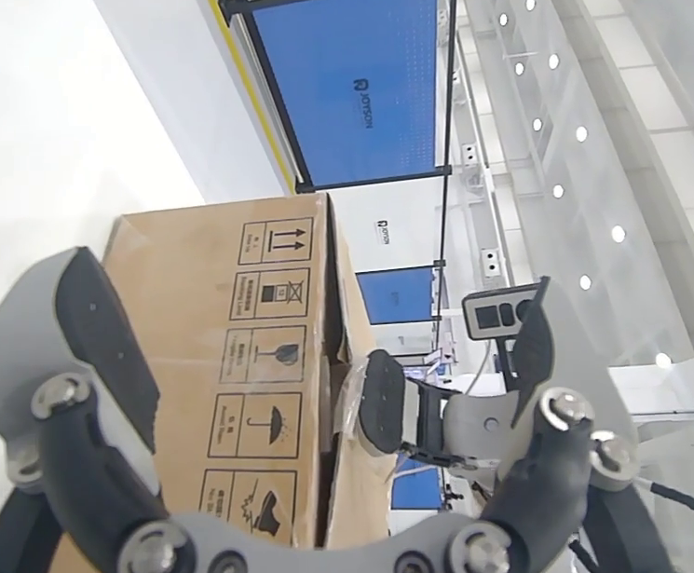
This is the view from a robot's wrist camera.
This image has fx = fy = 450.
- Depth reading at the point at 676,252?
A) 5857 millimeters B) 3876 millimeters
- A
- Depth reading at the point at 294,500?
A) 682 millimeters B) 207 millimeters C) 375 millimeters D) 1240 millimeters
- B
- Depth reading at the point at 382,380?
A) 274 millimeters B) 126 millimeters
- A
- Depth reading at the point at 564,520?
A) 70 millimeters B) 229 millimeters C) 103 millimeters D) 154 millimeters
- A
